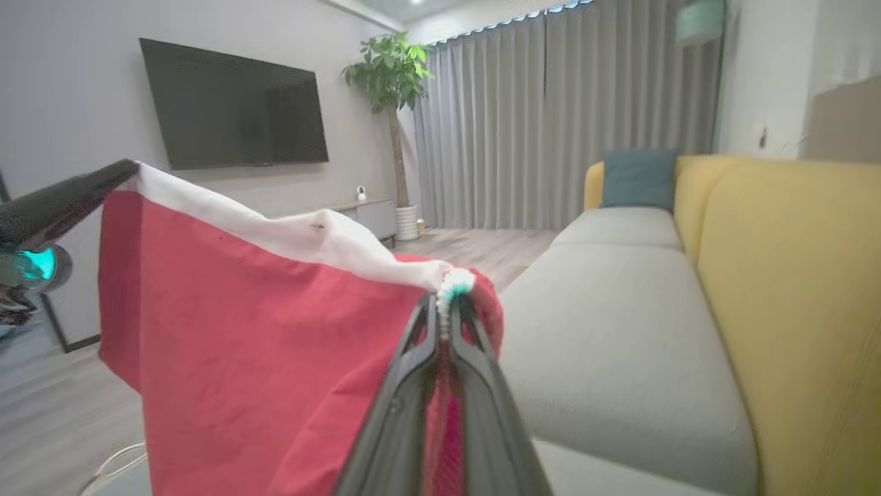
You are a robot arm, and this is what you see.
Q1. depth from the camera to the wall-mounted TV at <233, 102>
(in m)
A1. 2.249 metres, roughly.

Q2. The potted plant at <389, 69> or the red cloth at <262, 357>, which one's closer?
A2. The closer one is the red cloth.

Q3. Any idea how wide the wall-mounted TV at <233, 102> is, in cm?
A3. Around 73.9 centimetres across.

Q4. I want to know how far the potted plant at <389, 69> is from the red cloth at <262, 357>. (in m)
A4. They're about 3.546 metres apart.

